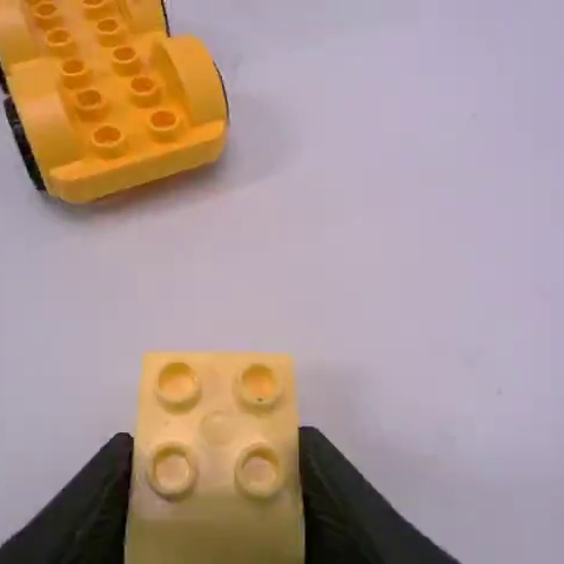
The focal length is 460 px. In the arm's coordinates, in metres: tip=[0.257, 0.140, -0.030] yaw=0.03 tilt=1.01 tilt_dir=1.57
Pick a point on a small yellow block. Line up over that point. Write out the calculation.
Small yellow block: at (215, 428)
Going straight down, the gripper lands at: (217, 456)
Error right in the picture ~ -0.001 m
Error up in the picture ~ 0.003 m
Picture right, in the arm's axes = (cos(yaw), sin(yaw)) = (cos(0.03), sin(0.03)) = (1.000, 0.030)
Picture up, in the arm's axes = (-sin(yaw), cos(yaw)) = (-0.030, 1.000)
Move = error right * picture right + error up * picture up = -0.001 * (1.000, 0.030) + 0.003 * (-0.030, 1.000) = (-0.001, 0.003) m
Goal = tip + move = (0.257, 0.140) + (-0.001, 0.003) = (0.256, 0.143) m
Distance to move = sqrt((-0.001)**2 + 0.003**2) = 0.003 m
Already lined up (within 0.02 m)? 0.003 < 0.02, so yes
